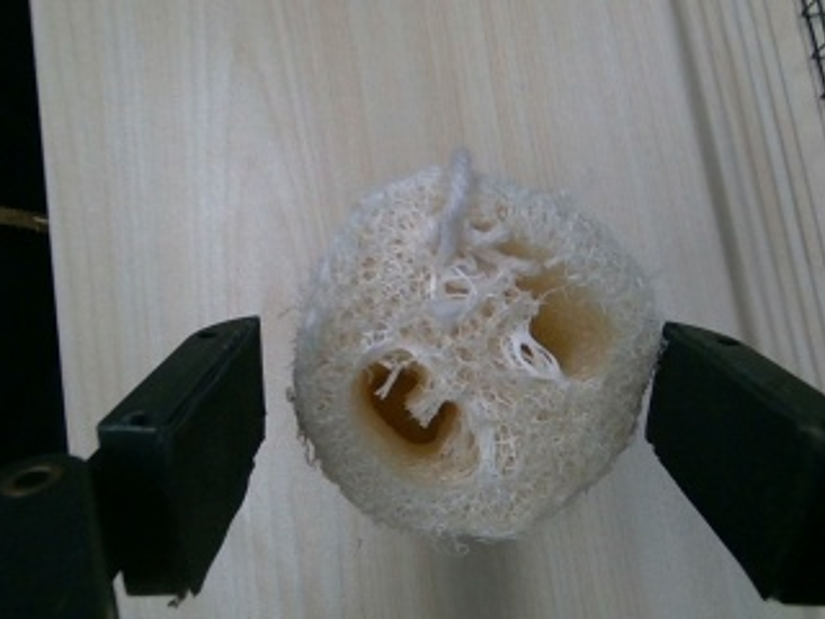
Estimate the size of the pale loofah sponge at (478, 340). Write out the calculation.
Real span ≈ 5.9 cm
Opposite edges: (400, 526), (540, 193)
Span in the image = √((540 − 400)² + (526 − 193)²) = 361 px
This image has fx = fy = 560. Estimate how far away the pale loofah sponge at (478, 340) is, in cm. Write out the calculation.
Depth = focal length × real span ÷ span in the image = 560 × 5.9 ÷ 361 = 9.2 cm
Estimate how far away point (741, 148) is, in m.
0.170
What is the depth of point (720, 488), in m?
0.079
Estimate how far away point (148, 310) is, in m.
0.176
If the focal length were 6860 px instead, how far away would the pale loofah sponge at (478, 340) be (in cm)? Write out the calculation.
Depth = focal length × real span ÷ span in the image = 6860 × 5.9 ÷ 361 = 112.1 cm
